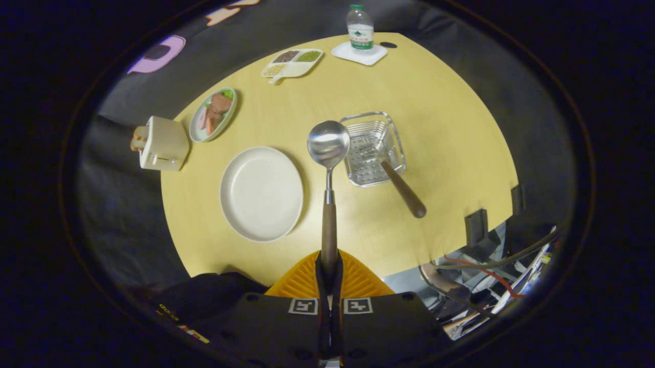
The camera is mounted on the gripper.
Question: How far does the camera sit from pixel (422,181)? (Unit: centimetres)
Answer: 28.7

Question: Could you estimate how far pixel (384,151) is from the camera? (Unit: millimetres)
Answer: 304

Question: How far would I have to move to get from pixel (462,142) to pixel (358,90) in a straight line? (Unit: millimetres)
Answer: 275

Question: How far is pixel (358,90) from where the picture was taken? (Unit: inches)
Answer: 12.6

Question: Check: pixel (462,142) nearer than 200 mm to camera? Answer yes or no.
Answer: No

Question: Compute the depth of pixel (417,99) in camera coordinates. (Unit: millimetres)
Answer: 295

